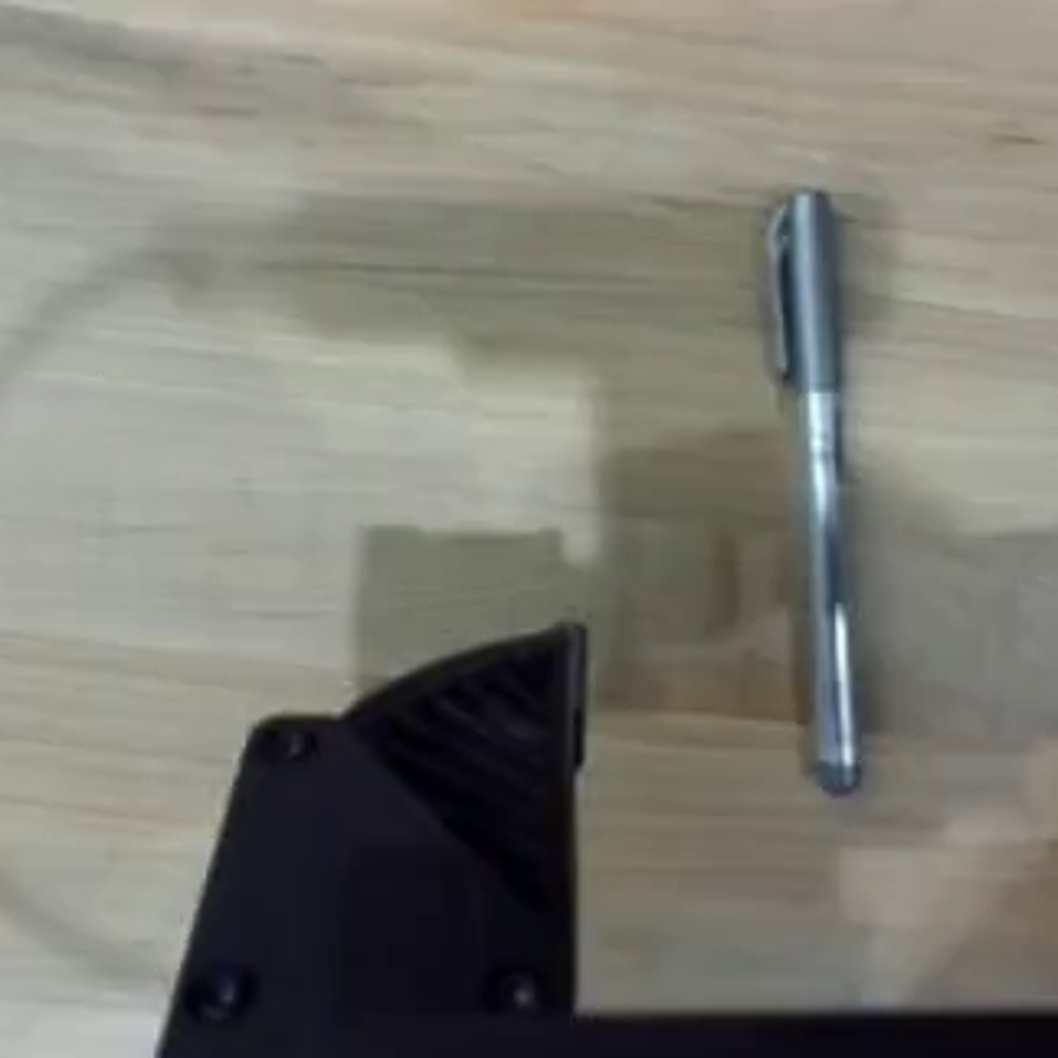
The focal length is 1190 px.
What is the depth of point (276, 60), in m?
0.275
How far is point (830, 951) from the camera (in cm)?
30.7
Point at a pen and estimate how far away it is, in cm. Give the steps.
Pixel: (813, 492)
Edge pixels: (801, 191), (830, 790)
Size in the image = √((830 - 801)² + (790 - 191)²) = 600 px
Real size ≈ 14.4 cm
Depth = focal length × real size / size in the image = 1190 × 14.4 / 600 = 28.6 cm
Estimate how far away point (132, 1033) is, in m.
0.293
